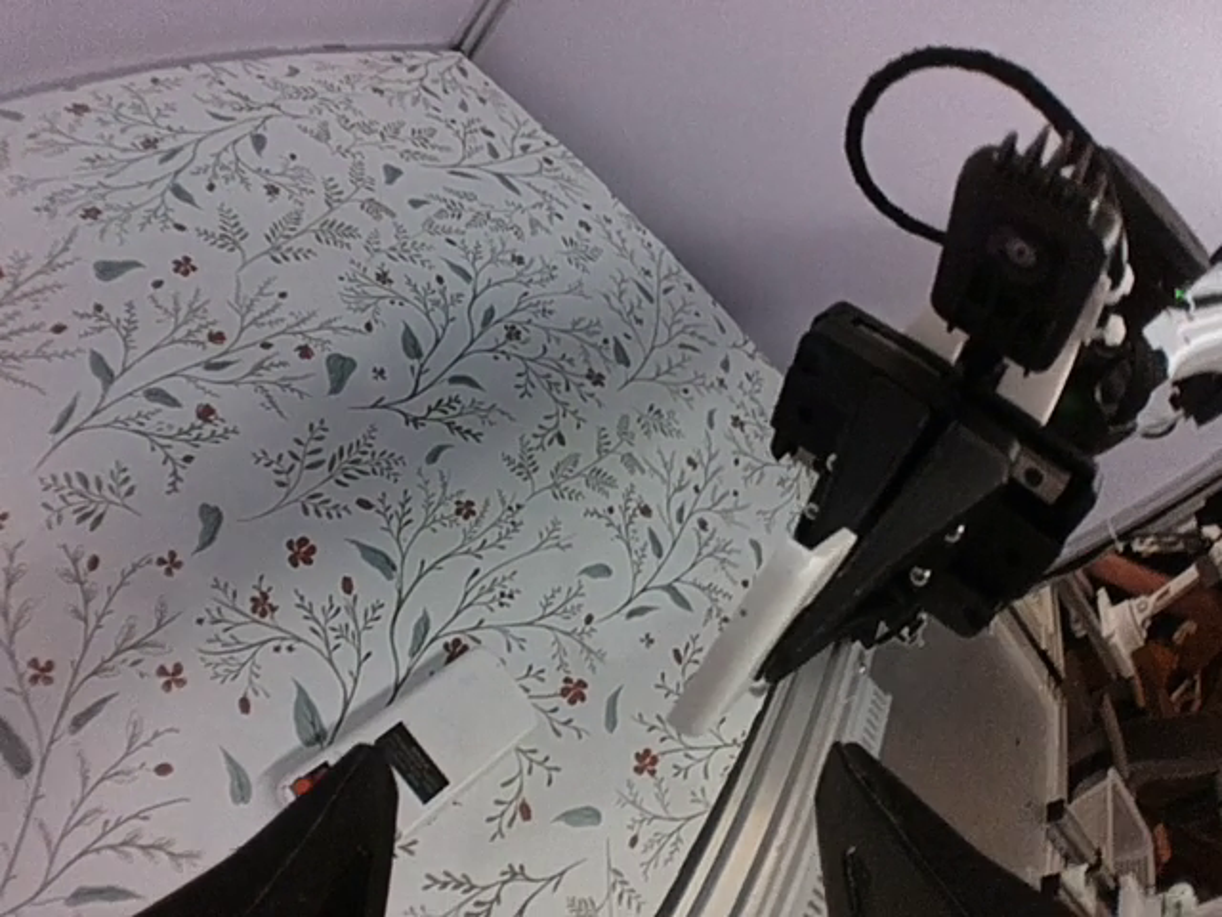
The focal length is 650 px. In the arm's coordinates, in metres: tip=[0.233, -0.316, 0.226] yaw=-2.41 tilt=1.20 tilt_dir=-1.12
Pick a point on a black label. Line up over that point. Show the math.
Black label: pixel (405, 753)
Going straight down, the gripper lands at: (309, 826)
Gap right in the picture ≈ 0.035 m
Gap up in the picture ≈ 0.041 m
Picture right, in the arm's axes = (cos(yaw), sin(yaw)) = (cos(-2.41), sin(-2.41)) = (-0.744, -0.668)
Picture up, in the arm's axes = (-sin(yaw), cos(yaw)) = (0.668, -0.744)
Move = gap right × picture right + gap up × picture up = 0.035 × (-0.744, -0.668) + 0.041 × (0.668, -0.744) = (0.001, -0.054) m
New position = tip + move = (0.233, -0.316) + (0.001, -0.054) = (0.234, -0.370) m
Length of the move = √(0.001² + (-0.054)²) = 0.054 m
Already lined up (within 0.02 m)? 0.054 ≥ 0.02, so no
